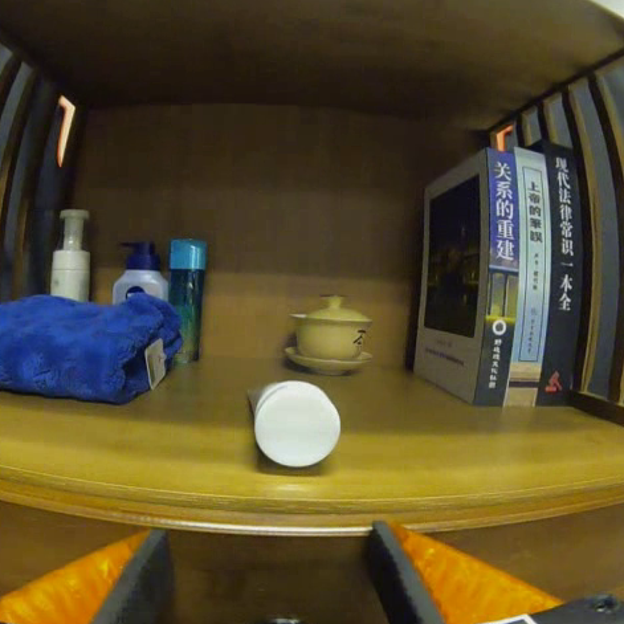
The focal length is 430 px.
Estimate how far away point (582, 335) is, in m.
0.333
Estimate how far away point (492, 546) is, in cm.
15.7
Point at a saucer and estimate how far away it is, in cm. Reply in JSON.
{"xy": [327, 367], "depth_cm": 46.9}
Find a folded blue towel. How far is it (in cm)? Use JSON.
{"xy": [54, 347], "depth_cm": 28.1}
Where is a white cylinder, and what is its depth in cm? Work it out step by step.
Pixel: (296, 421)
Opposite edges: (251, 429), (340, 420)
Size in the image = √((340 - 251)² + (429 - 420)²) = 89 px
Real size ≈ 4.1 cm
Depth = focal length × real size / size in the image = 430 × 4.1 / 89 = 19.8 cm
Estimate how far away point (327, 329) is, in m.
0.456
